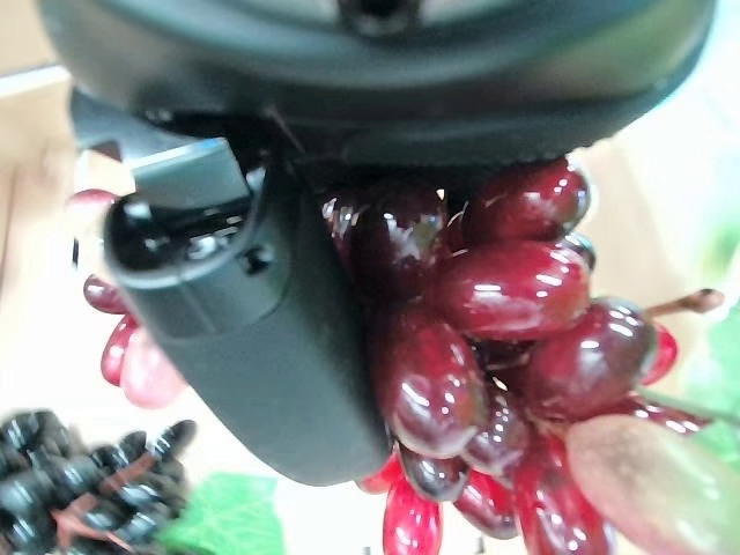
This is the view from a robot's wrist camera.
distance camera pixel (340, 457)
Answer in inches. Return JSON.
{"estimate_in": 2.9}

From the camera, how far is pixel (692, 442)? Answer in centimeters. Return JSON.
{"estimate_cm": 6.2}

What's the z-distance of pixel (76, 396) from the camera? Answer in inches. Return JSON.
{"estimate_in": 8.2}

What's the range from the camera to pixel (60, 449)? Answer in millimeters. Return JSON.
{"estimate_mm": 188}

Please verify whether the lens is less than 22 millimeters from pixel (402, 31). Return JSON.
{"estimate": false}

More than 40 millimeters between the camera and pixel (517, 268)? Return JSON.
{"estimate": true}

